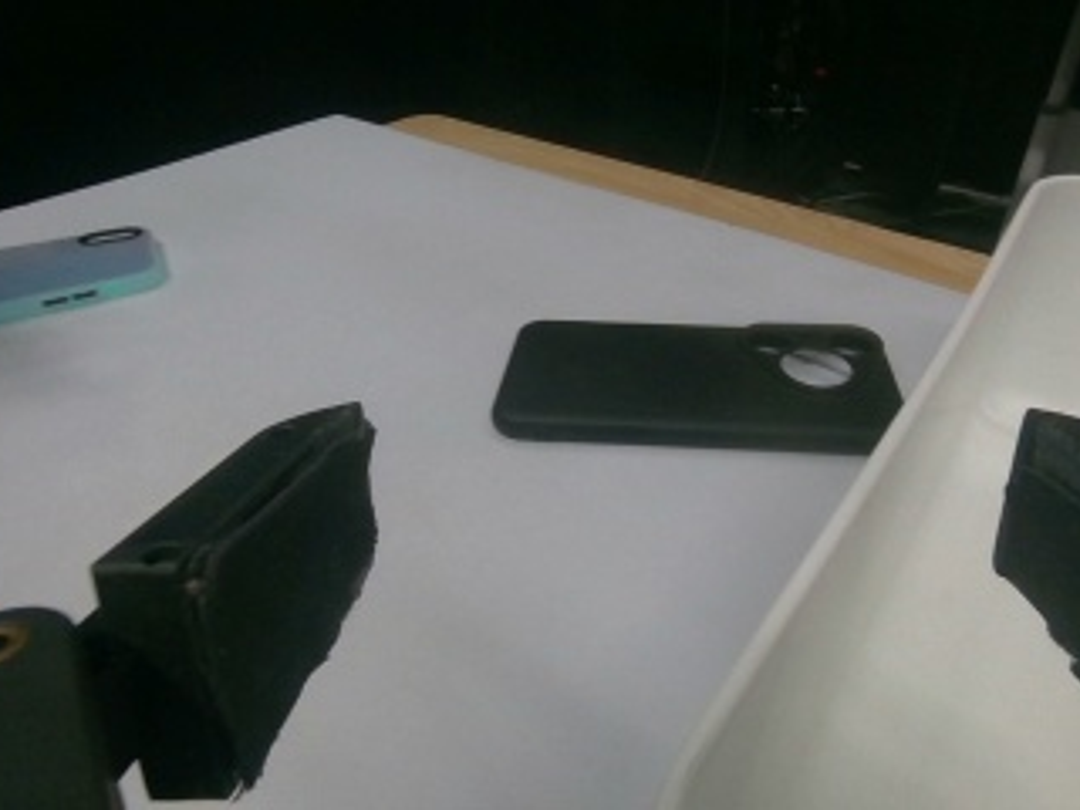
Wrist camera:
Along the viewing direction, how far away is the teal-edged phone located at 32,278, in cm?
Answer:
38.2 centimetres
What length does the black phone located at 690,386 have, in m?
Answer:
0.160 metres
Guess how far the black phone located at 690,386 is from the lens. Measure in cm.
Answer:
29.9 centimetres
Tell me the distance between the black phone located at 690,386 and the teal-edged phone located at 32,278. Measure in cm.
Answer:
35.1 centimetres
